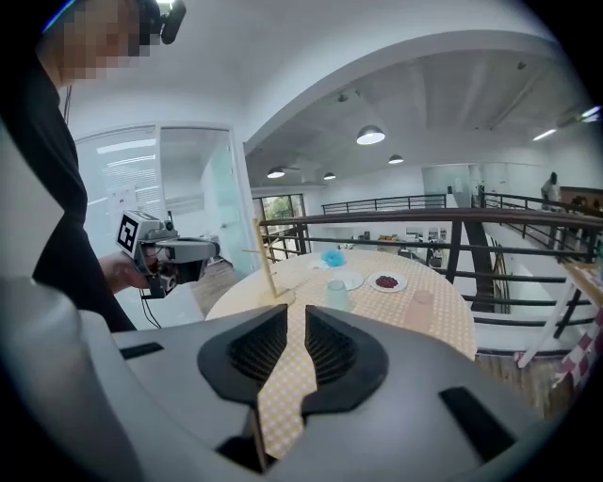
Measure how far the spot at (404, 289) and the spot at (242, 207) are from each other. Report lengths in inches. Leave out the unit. 72.8
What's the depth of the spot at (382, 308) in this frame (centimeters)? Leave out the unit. 39.4
